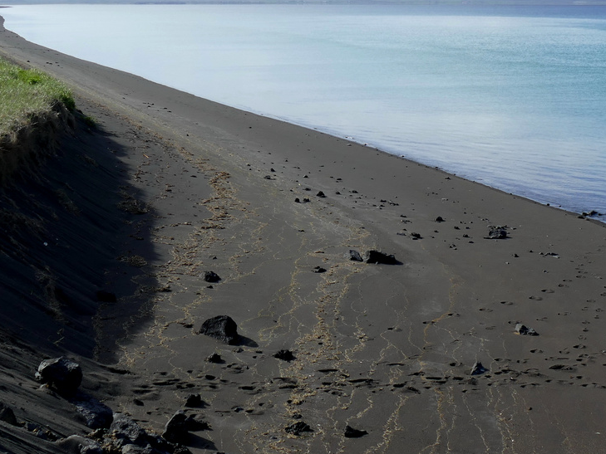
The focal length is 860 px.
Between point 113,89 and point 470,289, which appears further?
point 113,89

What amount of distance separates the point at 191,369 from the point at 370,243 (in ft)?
20.0

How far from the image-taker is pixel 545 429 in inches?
353

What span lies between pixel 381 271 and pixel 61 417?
22.6 feet

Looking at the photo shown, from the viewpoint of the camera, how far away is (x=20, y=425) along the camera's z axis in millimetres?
7031

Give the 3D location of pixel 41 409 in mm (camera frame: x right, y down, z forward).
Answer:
(-2275, 1579, 7708)

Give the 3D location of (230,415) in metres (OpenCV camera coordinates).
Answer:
(-0.72, 1.87, 8.82)

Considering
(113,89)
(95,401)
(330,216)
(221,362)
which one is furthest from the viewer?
(113,89)

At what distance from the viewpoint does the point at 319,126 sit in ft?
103

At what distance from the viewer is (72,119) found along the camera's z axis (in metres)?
19.2

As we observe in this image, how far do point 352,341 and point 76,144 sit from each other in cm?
920

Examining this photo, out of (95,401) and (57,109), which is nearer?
(95,401)

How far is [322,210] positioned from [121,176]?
4226 mm

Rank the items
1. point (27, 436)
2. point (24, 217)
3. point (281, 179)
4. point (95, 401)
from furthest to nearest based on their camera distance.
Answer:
point (281, 179) → point (24, 217) → point (95, 401) → point (27, 436)

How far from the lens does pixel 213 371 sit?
32.1 feet

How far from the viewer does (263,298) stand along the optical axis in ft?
40.0

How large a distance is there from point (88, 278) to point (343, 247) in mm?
4634

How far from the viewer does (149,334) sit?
1062 centimetres

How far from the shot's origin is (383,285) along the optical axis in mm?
13098

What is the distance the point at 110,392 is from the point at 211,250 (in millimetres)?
5354

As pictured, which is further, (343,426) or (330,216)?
(330,216)

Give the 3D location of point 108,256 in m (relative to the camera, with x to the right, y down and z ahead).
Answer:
(-2.95, 0.44, 13.15)

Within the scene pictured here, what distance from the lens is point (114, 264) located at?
12.9 metres
